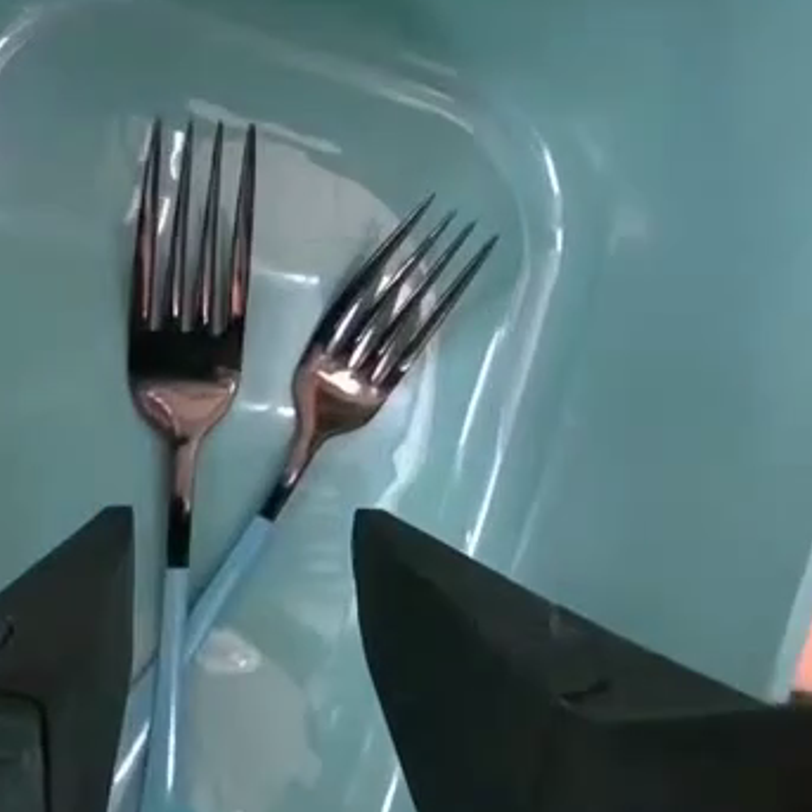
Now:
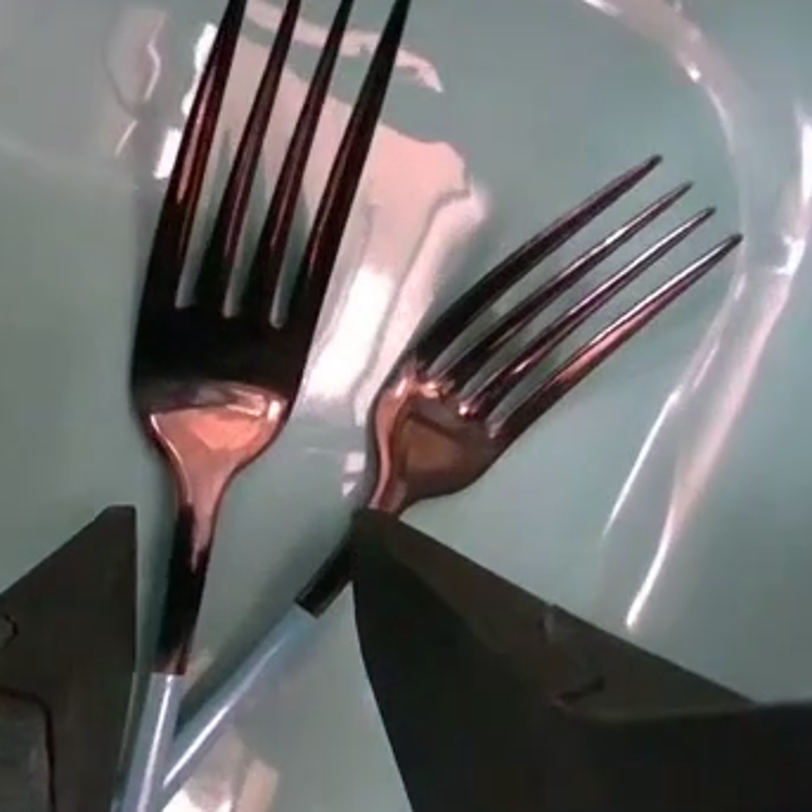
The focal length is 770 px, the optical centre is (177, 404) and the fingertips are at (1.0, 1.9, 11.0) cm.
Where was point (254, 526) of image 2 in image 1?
[222, 466]
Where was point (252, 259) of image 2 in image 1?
[194, 295]
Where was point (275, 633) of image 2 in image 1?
[246, 538]
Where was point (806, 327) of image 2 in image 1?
[576, 291]
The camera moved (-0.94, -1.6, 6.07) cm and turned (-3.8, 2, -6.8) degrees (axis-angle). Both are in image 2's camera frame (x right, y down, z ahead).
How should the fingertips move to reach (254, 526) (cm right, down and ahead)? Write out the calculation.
Match in image 1: (222, 466)
Lens distortion: small
Corrected for the turn = (222, 466) rotated by (3.8, -2, 6.8) degrees = (190, 418)
Parallax in y = 418 - 526 = -108 px
Pixels from centre = 418 - 404 = 14 px
Depth = (focal length · move down - pixels from centre · move ahead) / parallax = (770 · (-1.6) - 14 · 6.07) / (-108) = (-1232 - 84.98) / (-108) = -1316.98 / (-108) = 12.2 cm
Right of the camera = (x - centre x) · depth / focal length = (254 - 177) · 12.2 / 770 = 1.2 cm
Down from the camera = (y - centre y) · depth / focal length = (526 - 404) · 12.2 / 770 = 1.9 cm
From the fingertips = (right, down, depth) - fingertips = (1.2, 1.9, 12.2) - (1.0, 1.9, 11.0) = (0.2, 0.0, 1.2) cm
Would the fingertips close on that exact spot? maybe
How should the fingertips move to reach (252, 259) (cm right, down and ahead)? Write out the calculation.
Match in image 1: (194, 295)
Lens distortion: small
Corrected for the turn = (194, 295) rotated by (3.8, -2, 6.8) degrees = (183, 244)
Parallax in x = 183 - 252 = -69 px
Pixels from centre = 183 - 177 = 6 px
Depth = (focal length · move right - pixels from centre · move ahead) / parallax = (770 · (-0.94) - 6 · 6.07) / (-69) = (-723.8 - 36.42) / (-69) = -760.22 / (-69) = 11.0 cm
Right of the camera = (x - centre x) · depth / focal length = (252 - 177) · 11.0 / 770 = 1.1 cm
Down from the camera = (y - centre y) · depth / focal length = (259 - 404) · 11.0 / 770 = -2.1 cm
From the fingertips = (right, down, depth) - fingertips = (1.1, -2.1, 11.0) - (1.0, 1.9, 11.0) = (0.1, -4.0, 0.0) cm
Would the fingertips close on that exact spot? no
